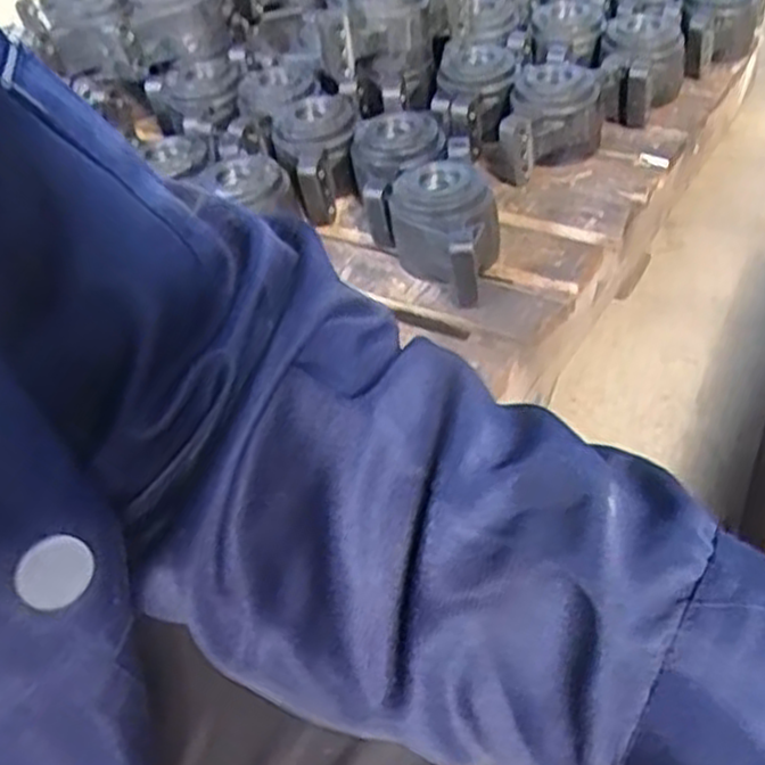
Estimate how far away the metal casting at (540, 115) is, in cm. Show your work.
Opposite edges: (526, 65), (525, 182)
True span ≈ 15.1 cm
Apparent span = √((526 - 525)² + (182 - 65)²) = 117 px
Focal length ≈ 880 px
Depth = focal length × true span / apparent span = 880 × 15.1 / 117 = 113.6 cm
